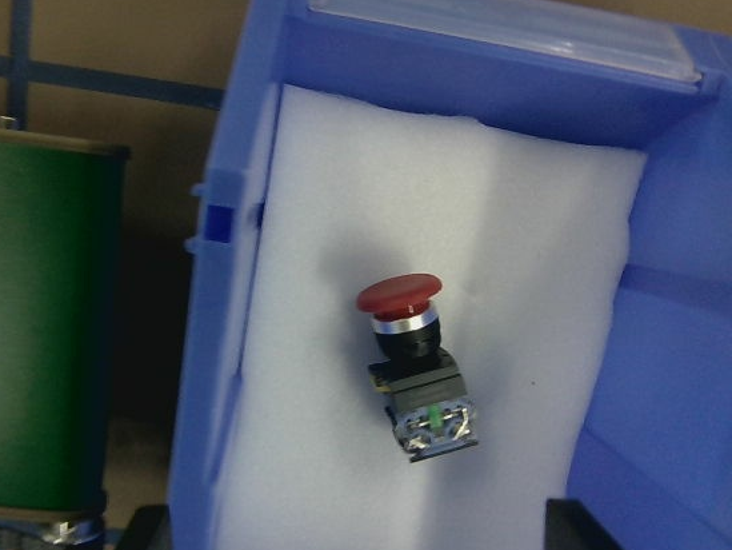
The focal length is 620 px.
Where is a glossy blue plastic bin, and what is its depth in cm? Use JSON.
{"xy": [532, 66], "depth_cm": 24.4}
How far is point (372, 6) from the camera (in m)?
0.24
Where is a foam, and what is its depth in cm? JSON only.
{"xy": [334, 525], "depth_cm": 30.9}
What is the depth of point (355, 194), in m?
0.28
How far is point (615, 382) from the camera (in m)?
0.29
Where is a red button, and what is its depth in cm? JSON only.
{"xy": [395, 298], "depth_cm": 26.1}
